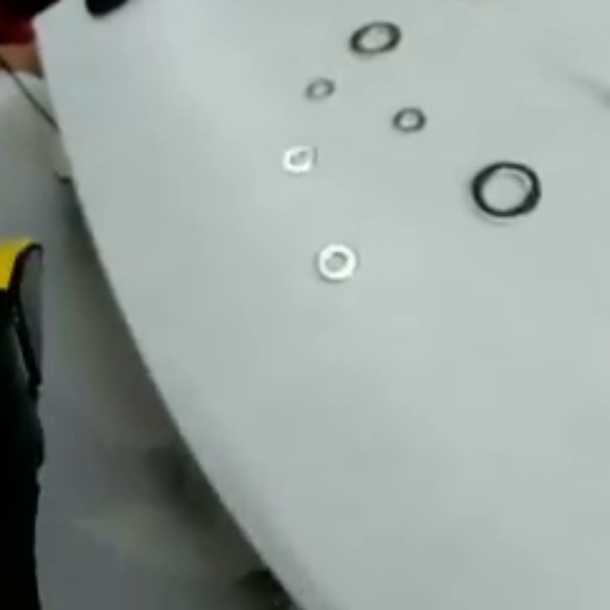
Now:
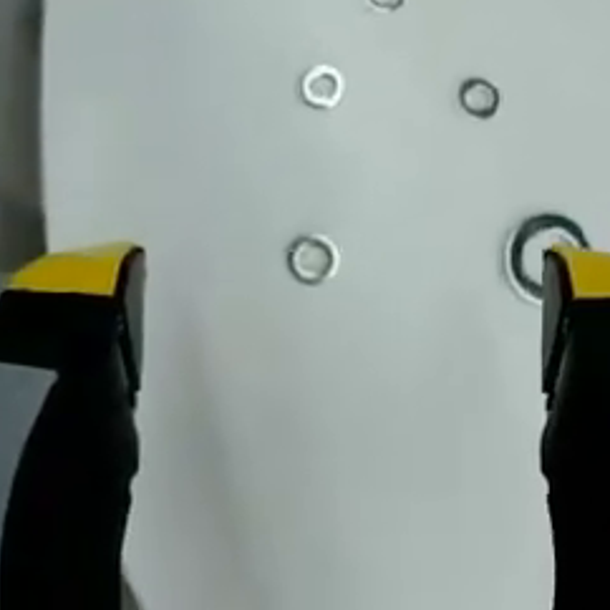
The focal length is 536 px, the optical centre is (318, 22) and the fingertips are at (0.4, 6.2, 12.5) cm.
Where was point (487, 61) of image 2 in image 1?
[408, 96]
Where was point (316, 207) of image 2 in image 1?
[323, 232]
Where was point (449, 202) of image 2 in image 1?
[416, 187]
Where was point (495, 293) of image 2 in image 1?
[476, 228]
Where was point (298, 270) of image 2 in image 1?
[327, 275]
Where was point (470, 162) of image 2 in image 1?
[420, 158]
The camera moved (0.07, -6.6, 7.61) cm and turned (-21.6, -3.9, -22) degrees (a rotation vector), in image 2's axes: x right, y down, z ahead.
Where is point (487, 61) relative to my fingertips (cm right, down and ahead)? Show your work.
Match in image 1: (408, 96)
Lens distortion: small
Without the rotation = (408, 96) rotated by (21.6, 3.9, 22) degrees = (450, -68)
Shift in y = -68 - 61 = -129 px
Pixels from centre = -68 - 22 = -90 px
Depth = (focal length * move down - pixels from centre * move ahead) / shift = (536 * (-6.6) - (-90) * 7.61) / (-129) = (-3537.6 - (-684.9)) / (-129) = -2852.7 / (-129) = 22.1 cm
Right of the camera: about 7.2 cm
Down from the camera: about 1.7 cm
Offset = (right, down, depth) - fingertips = (7.2, 1.7, 22.1) - (0.4, 6.2, 12.5) = (6.8, -4.5, 9.6) cm
Between the fingers? no
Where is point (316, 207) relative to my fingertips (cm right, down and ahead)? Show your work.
Match in image 1: (323, 232)
Lens distortion: small
Without the rotation = (323, 232) rotated by (21.6, 3.9, 22) degrees = (321, 19)
Shift in y = 19 - 207 = -188 px
Pixels from centre = 19 - 22 = -3 px
Depth = (focal length * move down - pixels from centre * move ahead) / shift = (536 * (-6.6) - (-3) * 7.61) / (-188) = (-3537.6 - (-22.83)) / (-188) = -3514.77 / (-188) = 18.7 cm
Right of the camera: about -0.1 cm
Down from the camera: about 6.7 cm
Offset = (right, down, depth) - fingertips = (-0.1, 6.7, 18.7) - (0.4, 6.2, 12.5) = (-0.5, 0.5, 6.2) cm
Between the fingers? no
